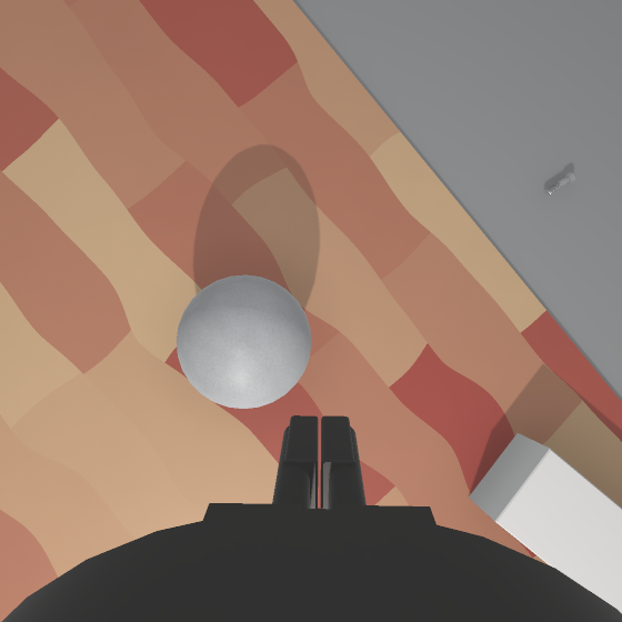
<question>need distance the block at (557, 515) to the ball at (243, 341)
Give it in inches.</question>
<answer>Best guess: 7.7 inches.</answer>
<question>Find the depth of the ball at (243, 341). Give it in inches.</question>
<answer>It's roughly 8.0 inches from the lens.</answer>
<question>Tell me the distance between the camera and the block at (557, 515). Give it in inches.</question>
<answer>Close to 10.0 inches.</answer>
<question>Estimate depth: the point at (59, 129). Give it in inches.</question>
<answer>About 10.3 inches.</answer>
